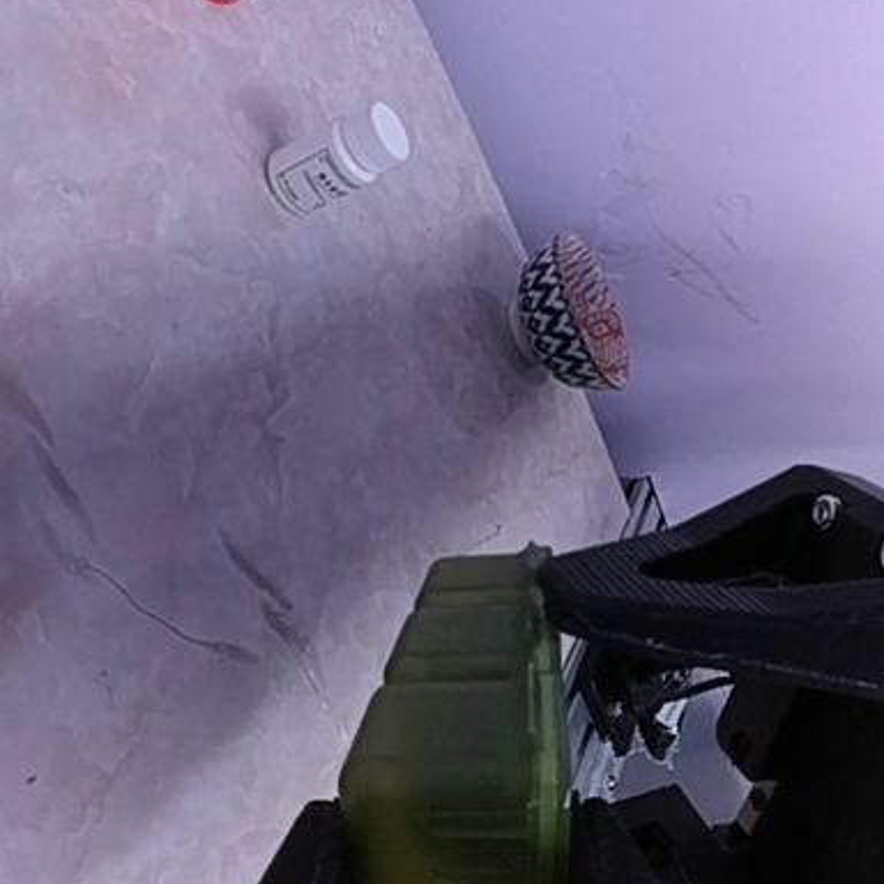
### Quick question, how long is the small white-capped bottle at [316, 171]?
6.5 cm

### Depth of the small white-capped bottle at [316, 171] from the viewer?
34.1 cm

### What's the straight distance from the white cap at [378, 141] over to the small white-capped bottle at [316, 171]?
3.1 cm

